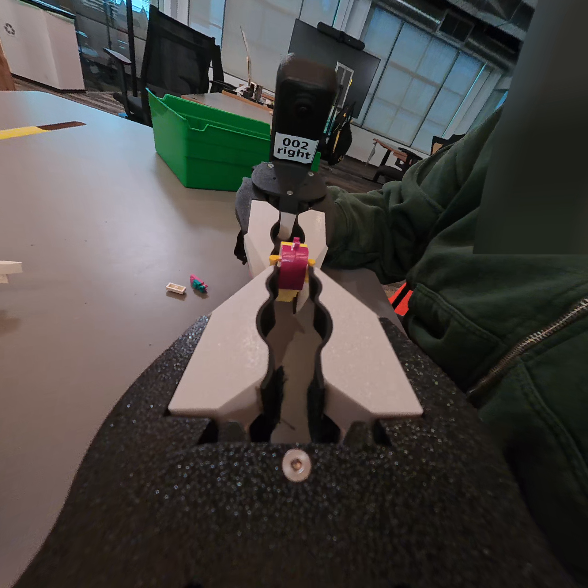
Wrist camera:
Measured in 3D, the distance from the grey table at 95,222 to the spot at pixel 353,324 is 323 millimeters.
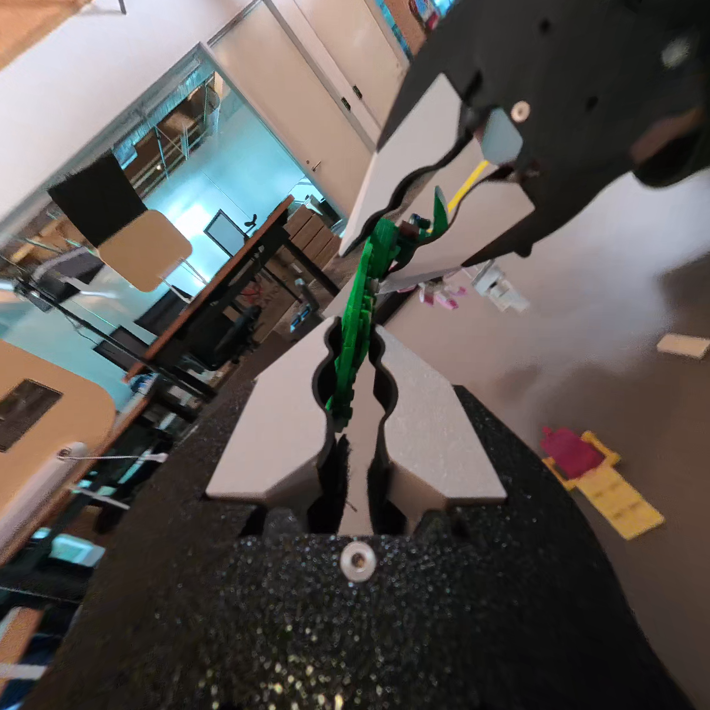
Measured in 3D, the distance from the long green brick-built leaf stem at 353,345 to the white tile at 683,345 is 163 millimeters.
